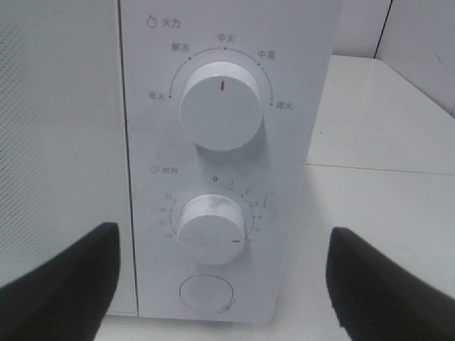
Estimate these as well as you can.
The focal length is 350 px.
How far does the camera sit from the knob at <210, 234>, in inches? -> 7.4 in
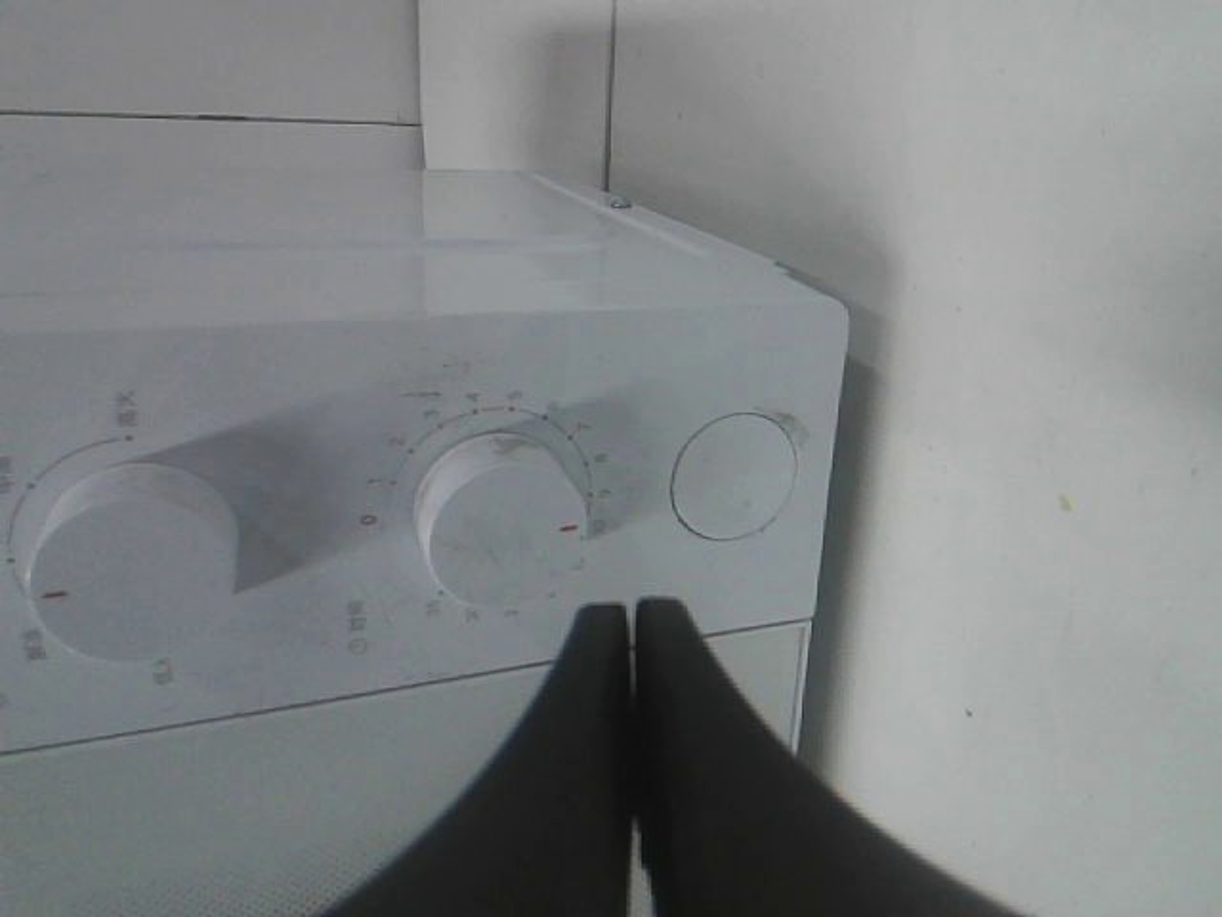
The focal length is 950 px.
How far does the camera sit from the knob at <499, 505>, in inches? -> 8.2 in
